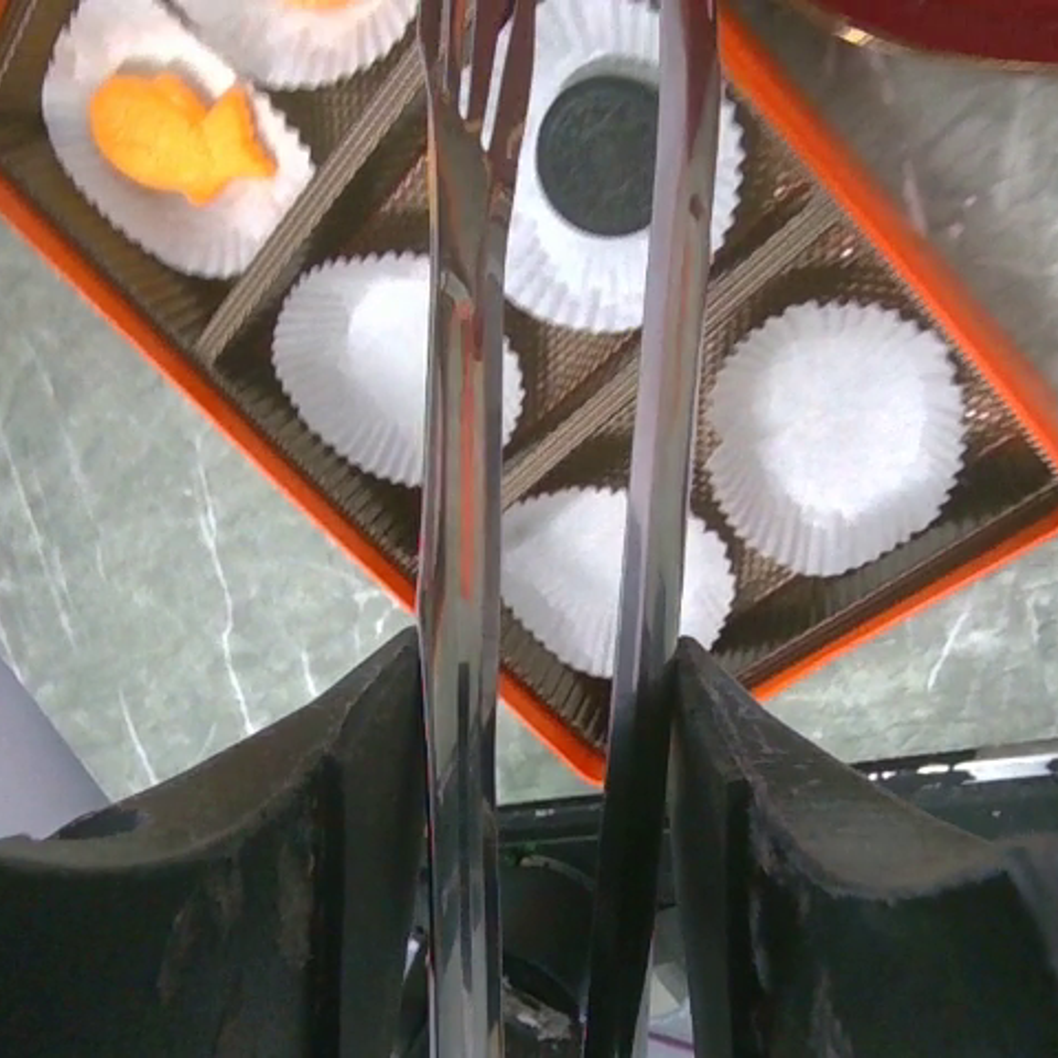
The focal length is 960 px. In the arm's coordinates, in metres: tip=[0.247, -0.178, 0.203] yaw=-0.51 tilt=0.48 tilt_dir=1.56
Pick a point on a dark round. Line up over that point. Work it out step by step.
Dark round: pixel (596, 148)
Where the gripper would land: (551, 646)
Offset right in the image ≈ -0.038 m, after correcting for the viewing angle (in raw pixels, the point is right of the landing spot)
Offset up in the image ≈ 0.057 m
Image right, in the arm's axes = (cos(yaw), sin(yaw)) = (cos(-0.51), sin(-0.51)) = (0.873, -0.488)
Image up, in the arm's axes = (-sin(yaw), cos(yaw)) = (0.488, 0.873)
Move = offset right · image right + offset up · image up = -0.038 · (0.873, -0.488) + 0.057 · (0.488, 0.873) = (-0.005, 0.068) m
Goal = tip + move = (0.247, -0.178) + (-0.005, 0.068) = (0.242, -0.110) m
Distance to move = √((-0.005)² + 0.068²) = 0.068 m
Lined up before the move (within 0.02 m)? 0.068 ≥ 0.02, so no
